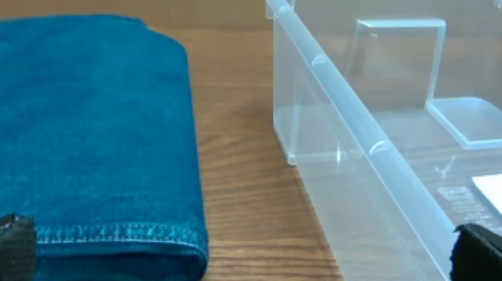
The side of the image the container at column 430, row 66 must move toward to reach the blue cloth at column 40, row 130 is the left.
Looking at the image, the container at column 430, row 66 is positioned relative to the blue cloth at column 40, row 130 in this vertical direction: up.
